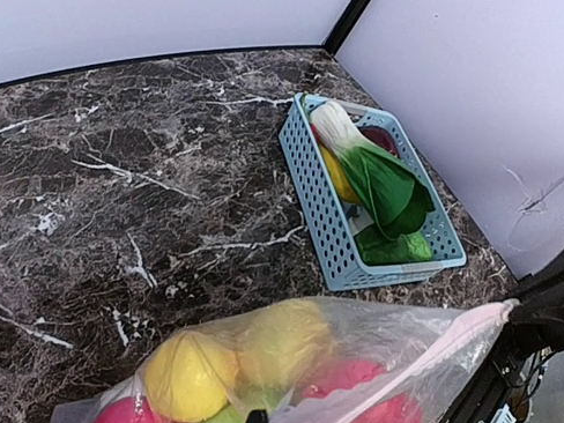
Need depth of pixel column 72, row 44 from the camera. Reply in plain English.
Pixel column 72, row 44 sits about 50.6 centimeters away.
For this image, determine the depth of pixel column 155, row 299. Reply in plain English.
Roughly 39.6 centimeters from the viewpoint.
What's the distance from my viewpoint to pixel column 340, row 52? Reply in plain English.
Around 94.9 centimeters.
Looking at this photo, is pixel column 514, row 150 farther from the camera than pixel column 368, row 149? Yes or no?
Yes
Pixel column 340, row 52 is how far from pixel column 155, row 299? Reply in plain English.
It's about 79.6 centimeters.
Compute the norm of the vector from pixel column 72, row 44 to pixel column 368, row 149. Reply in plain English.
46.0 centimeters
